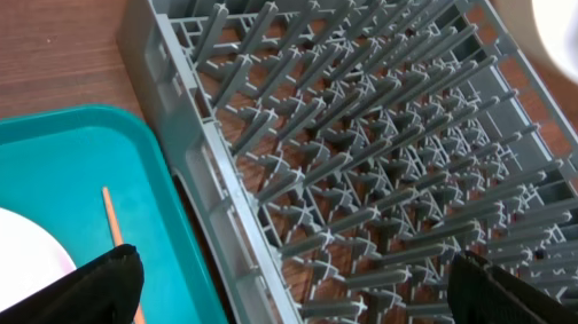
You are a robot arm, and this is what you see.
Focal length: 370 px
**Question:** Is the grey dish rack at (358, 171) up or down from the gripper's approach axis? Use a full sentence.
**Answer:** To aim directly at the grey dish rack at (358, 171), the end effector must shift, in its own frame, down.

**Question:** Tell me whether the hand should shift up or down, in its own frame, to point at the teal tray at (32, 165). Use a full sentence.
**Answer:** For pointing at the teal tray at (32, 165), the required vertical shift in the gripper's own frame is down.

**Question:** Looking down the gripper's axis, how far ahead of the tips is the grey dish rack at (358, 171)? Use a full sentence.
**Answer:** To be level with the grey dish rack, the gripper must still advance 29.0 centimetres.

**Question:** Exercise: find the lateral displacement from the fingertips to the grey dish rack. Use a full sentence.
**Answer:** To be in line with the grey dish rack, the fingertips should slide 6.9 centimetres right.

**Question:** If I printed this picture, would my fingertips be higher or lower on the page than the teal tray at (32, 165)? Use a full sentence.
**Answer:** In the picture, the fingertips appear lower than the teal tray at (32, 165).

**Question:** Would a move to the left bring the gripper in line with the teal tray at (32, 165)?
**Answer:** yes

